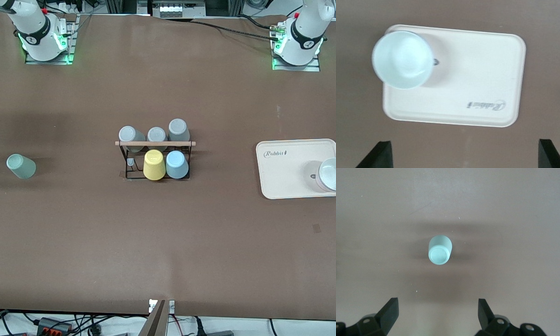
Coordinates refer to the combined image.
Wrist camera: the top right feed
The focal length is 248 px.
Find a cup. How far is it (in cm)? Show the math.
Pixel: (403, 60)
Edges: (371, 60), (434, 60)
Size in pixels = 434 − 371 = 63 px
Actual size ≈ 12.4 cm
Distance from the camera = focal length × actual size ÷ size in pixels = 248 × 12.4 ÷ 63 = 48.8 cm
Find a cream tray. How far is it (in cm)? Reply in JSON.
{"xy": [474, 77], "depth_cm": 55.9}
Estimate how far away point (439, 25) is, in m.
0.535
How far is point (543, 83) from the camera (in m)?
0.570
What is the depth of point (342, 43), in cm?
53.5
